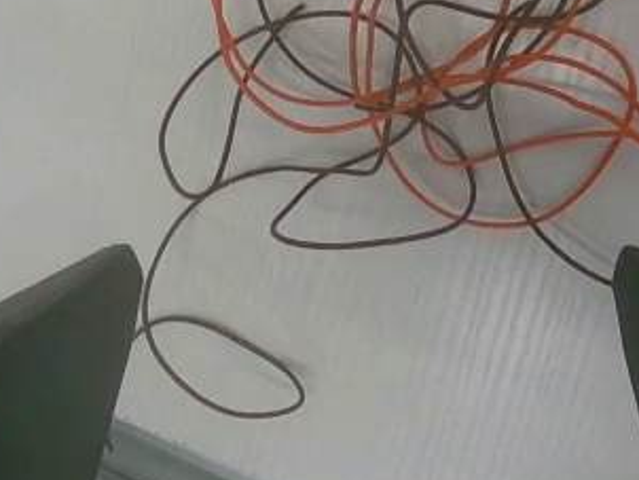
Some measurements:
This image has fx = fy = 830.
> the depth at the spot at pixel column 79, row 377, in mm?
128 millimetres.
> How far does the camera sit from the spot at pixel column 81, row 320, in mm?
128 millimetres.
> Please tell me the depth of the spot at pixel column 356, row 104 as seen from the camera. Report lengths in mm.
256 millimetres.
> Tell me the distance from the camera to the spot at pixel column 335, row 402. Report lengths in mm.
290 millimetres.
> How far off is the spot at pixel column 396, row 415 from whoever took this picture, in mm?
282 millimetres.
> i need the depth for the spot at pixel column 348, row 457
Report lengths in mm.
293 millimetres.
